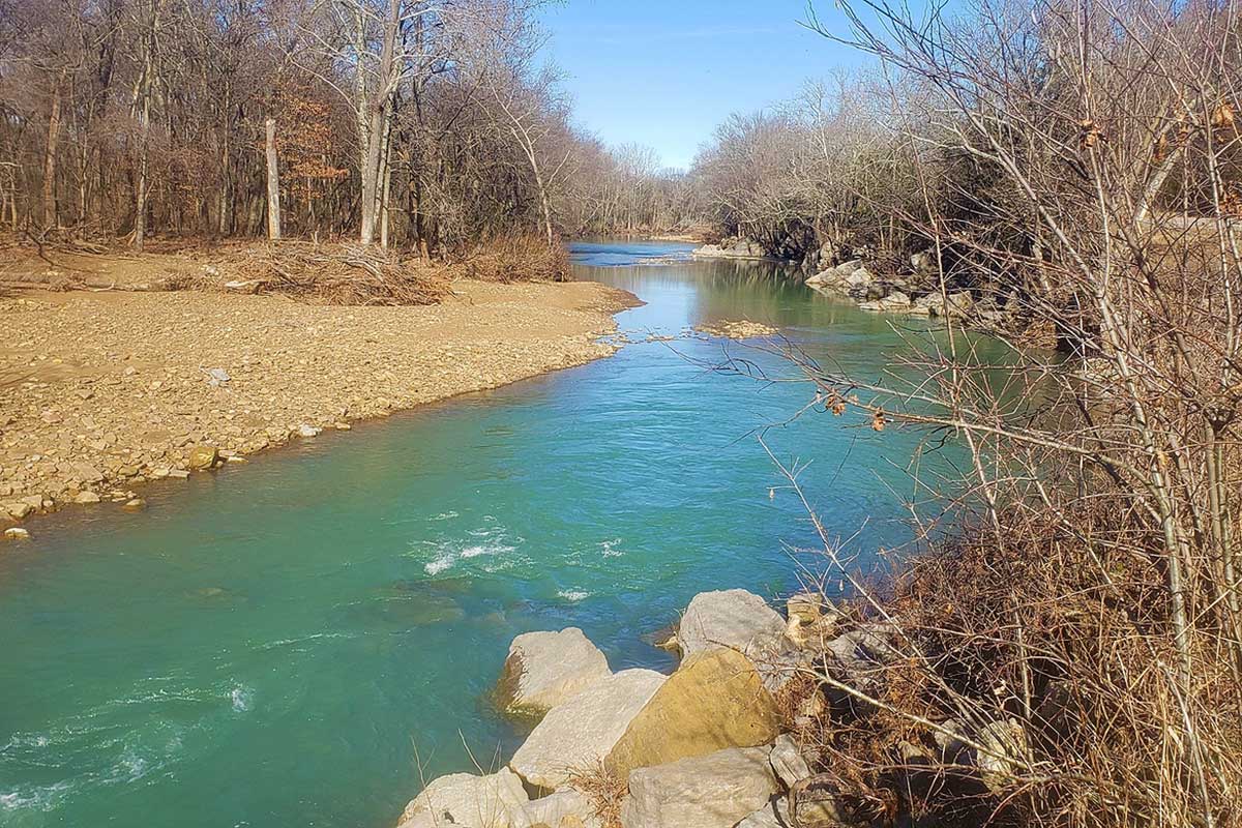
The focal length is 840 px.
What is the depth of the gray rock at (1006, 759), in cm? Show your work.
Opposite edges: (997, 720), (997, 791)
True size ~ 27.3 cm
Size in the image = 791 - 720 = 71 px
Depth = focal length * true size / size in the image = 840 * 27.3 / 71 = 323.0 cm
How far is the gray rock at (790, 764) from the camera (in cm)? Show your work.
Opposite edges: (776, 737), (801, 781)
True size ~ 23.6 cm
Size in the image = sqrt((801 - 776)**2 + (781 - 737)**2) = 51 px
Depth = focal length * true size / size in the image = 840 * 23.6 / 51 = 388.7 cm
